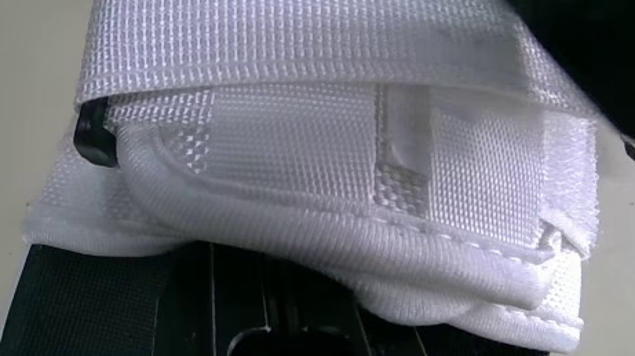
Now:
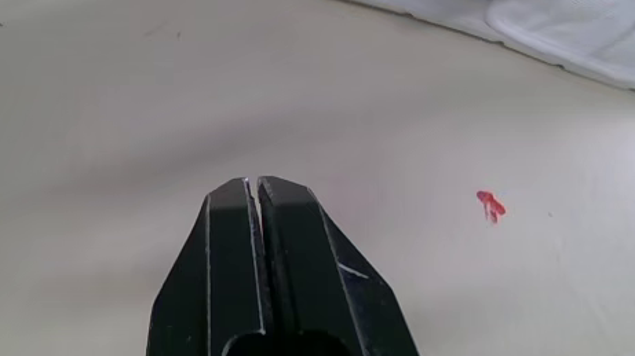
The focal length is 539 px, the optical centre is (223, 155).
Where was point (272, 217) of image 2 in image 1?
on the gripper
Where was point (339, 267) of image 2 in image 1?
on the gripper
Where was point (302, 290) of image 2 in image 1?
on the gripper
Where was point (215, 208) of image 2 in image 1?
on the gripper
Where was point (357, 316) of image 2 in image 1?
on the gripper
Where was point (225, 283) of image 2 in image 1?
on the gripper
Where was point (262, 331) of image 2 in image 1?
on the gripper
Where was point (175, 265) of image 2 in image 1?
on the gripper
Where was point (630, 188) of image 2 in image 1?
out of view
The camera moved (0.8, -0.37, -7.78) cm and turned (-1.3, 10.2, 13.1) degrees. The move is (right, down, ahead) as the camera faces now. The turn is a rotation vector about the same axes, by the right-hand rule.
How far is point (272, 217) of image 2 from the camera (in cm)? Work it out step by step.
Match in image 1: it moves with the camera, so can't triangulate
Depth by eye ~ 7.7 cm
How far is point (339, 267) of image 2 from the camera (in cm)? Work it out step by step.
Match in image 1: it moves with the camera, so can't triangulate
Depth by eye ~ 6.9 cm
